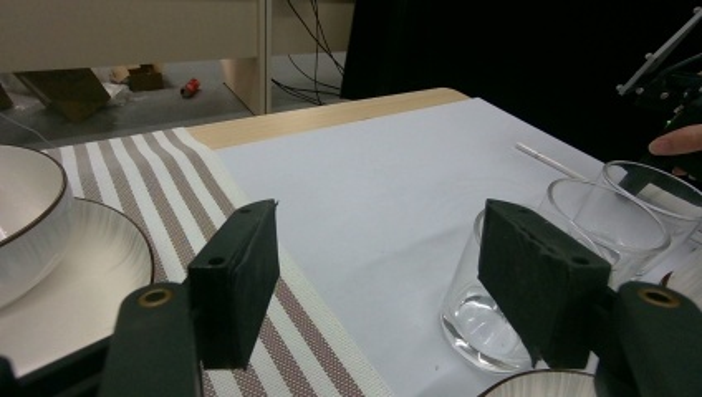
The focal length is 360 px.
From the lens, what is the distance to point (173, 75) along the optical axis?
2.159m

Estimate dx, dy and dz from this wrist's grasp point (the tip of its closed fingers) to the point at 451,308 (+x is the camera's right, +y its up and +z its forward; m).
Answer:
(0.056, -0.063, 0.118)

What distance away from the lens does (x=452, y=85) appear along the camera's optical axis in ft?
4.802

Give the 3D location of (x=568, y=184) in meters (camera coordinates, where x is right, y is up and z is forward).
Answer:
(0.160, 0.011, 0.260)

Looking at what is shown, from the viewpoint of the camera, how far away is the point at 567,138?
1.171 m

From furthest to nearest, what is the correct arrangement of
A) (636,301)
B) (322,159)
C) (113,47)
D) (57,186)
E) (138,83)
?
(138,83), (113,47), (322,159), (57,186), (636,301)

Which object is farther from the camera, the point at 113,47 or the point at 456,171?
the point at 113,47

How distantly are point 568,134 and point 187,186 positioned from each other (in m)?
1.213

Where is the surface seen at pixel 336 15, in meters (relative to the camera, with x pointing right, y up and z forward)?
(-0.061, 0.862, 1.678)

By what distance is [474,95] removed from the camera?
1.397 metres

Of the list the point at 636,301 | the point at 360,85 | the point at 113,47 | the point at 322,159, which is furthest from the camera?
the point at 360,85

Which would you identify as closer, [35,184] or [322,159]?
[35,184]

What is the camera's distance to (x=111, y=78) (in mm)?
1897

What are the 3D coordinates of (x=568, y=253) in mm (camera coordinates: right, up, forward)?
(44, -11, 72)

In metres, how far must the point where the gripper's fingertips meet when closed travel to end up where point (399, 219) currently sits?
0.222

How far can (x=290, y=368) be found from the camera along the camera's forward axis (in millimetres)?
210

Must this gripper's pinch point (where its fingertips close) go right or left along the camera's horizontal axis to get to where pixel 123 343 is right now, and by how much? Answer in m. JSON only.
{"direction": "left", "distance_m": 0.044}

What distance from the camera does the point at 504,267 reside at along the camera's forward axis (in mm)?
90

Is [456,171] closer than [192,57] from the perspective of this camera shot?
Yes

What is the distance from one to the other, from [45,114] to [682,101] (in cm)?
214.8

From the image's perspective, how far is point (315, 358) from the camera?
0.712 feet

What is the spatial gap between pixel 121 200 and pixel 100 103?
1.762 meters

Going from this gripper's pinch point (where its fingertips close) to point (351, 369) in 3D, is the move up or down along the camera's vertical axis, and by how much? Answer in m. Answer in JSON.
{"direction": "down", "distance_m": 0.095}

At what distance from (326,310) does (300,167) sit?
0.172m

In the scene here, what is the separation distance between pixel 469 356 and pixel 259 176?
0.242 meters

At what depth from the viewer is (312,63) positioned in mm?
2389

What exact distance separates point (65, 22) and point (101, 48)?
12.3 centimetres
